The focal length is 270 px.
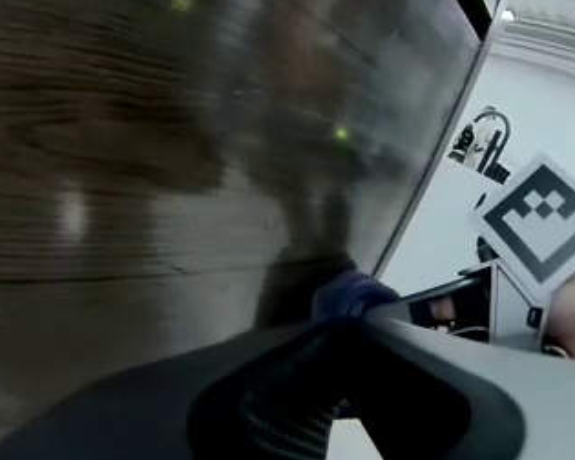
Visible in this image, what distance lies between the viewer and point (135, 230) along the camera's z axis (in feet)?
0.375

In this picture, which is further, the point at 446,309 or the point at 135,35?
the point at 446,309

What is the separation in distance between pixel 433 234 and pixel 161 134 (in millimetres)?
1265

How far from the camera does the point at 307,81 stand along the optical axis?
0.118m

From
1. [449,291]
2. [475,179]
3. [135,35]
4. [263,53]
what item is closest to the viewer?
[135,35]

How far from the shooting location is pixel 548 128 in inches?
99.97

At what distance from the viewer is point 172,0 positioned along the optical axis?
72 mm

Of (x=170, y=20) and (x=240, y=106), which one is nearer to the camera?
(x=170, y=20)

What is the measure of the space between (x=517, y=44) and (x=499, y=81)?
628 millimetres

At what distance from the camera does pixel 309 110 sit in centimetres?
12.8

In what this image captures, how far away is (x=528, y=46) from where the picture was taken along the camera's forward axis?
2.361m

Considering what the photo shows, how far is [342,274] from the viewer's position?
23.8cm

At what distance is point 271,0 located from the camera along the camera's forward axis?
0.087 m

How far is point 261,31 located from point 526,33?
447.6 cm

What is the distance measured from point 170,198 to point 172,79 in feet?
0.159

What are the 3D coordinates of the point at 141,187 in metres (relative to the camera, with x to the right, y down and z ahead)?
(-0.058, -0.016, 0.106)

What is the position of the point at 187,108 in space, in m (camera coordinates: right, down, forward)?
(-0.039, -0.045, 0.098)

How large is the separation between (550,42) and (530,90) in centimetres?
75.8

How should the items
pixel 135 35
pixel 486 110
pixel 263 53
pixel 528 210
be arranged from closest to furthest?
pixel 135 35
pixel 263 53
pixel 528 210
pixel 486 110

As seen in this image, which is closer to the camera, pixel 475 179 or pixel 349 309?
pixel 349 309

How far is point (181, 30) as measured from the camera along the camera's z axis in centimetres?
7.9

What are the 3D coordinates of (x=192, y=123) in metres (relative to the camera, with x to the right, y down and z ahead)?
(-0.038, -0.040, 0.102)

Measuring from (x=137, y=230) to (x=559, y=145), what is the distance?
14.445 feet
